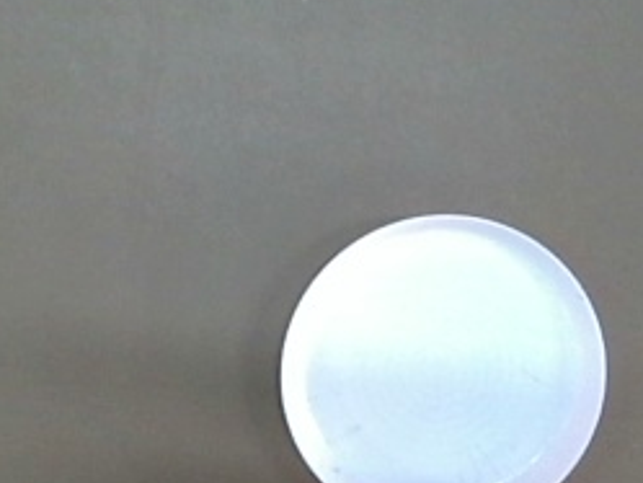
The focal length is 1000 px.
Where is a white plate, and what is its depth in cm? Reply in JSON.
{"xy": [442, 360], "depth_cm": 58.4}
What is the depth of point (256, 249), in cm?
58.6
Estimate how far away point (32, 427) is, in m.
0.60
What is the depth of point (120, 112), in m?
0.58
